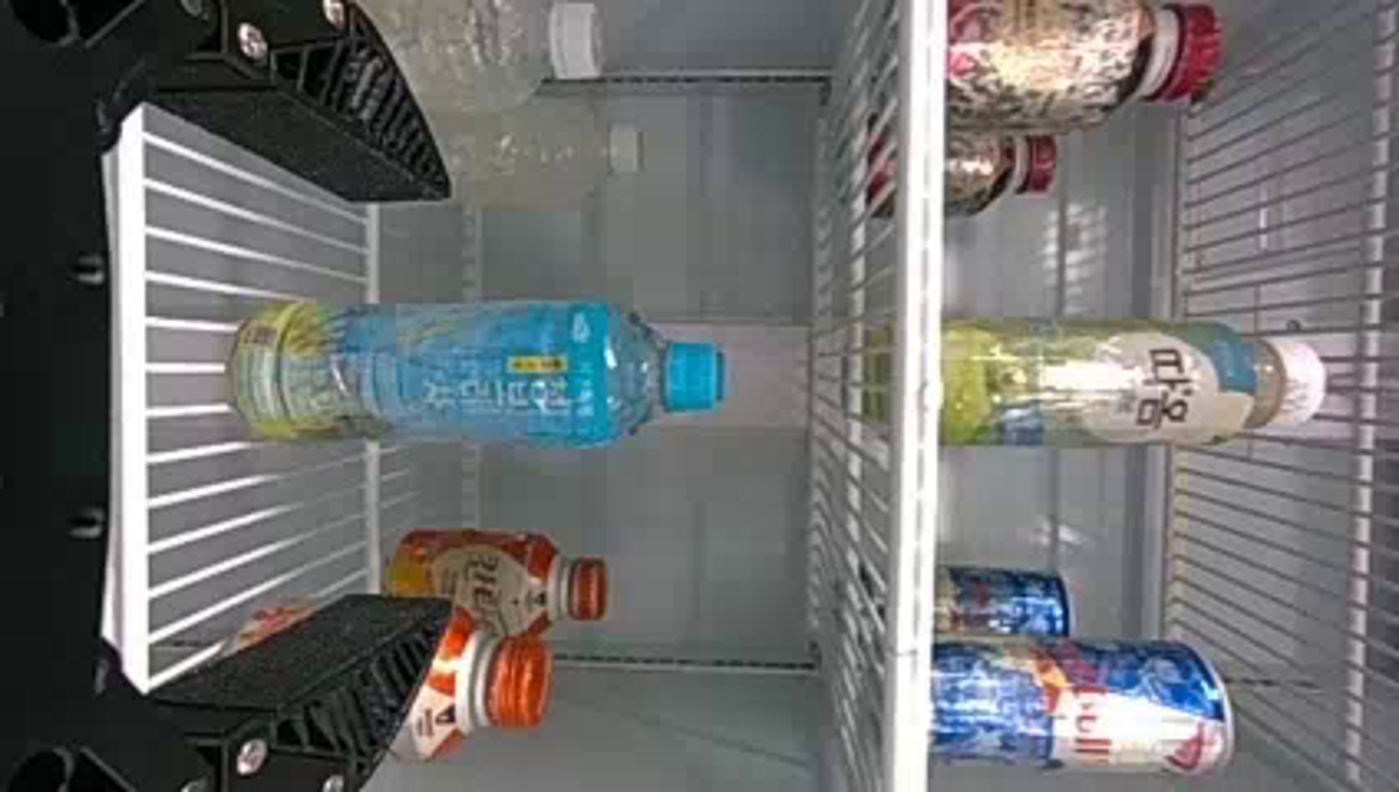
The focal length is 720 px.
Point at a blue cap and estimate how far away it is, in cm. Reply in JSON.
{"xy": [691, 387], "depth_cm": 31.3}
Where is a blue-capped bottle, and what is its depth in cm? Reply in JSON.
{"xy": [516, 371], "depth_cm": 29.8}
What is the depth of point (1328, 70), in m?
0.434
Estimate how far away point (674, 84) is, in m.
0.564
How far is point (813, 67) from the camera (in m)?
0.538
